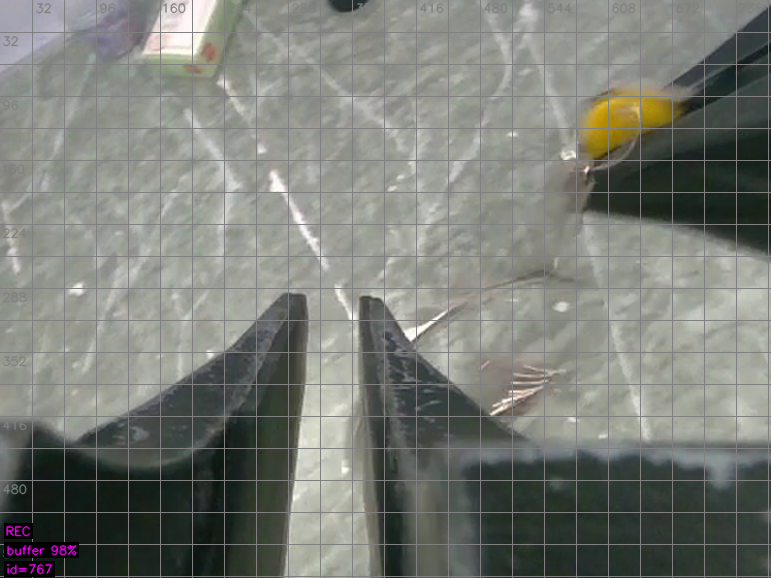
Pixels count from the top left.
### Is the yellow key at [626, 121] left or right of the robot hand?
right

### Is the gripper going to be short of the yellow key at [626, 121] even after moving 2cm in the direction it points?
yes

